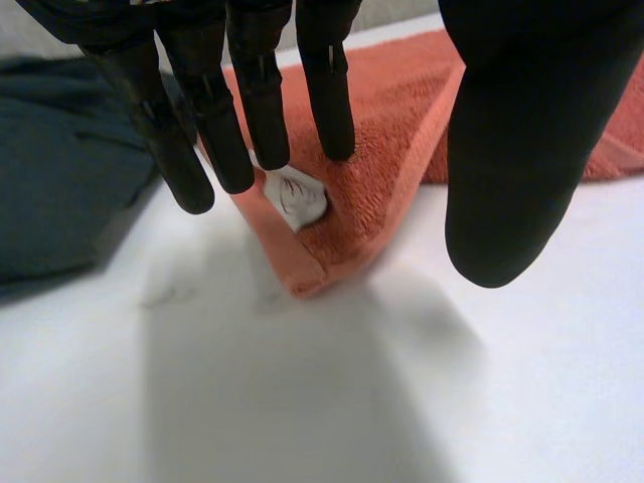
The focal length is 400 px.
The surface at [479, 438] or the surface at [423, 334]: which one is farther away from the camera? The surface at [423, 334].
The surface at [79, 408] or the surface at [210, 299]: which one is farther away from the camera? The surface at [210, 299].
What's the range from the camera to the surface at [138, 455]? Report lengths in mm. A rough figure will do. 123 millimeters.
Are the camera and the surface at [287, 372] separated by more than 300 millimeters? Nope.
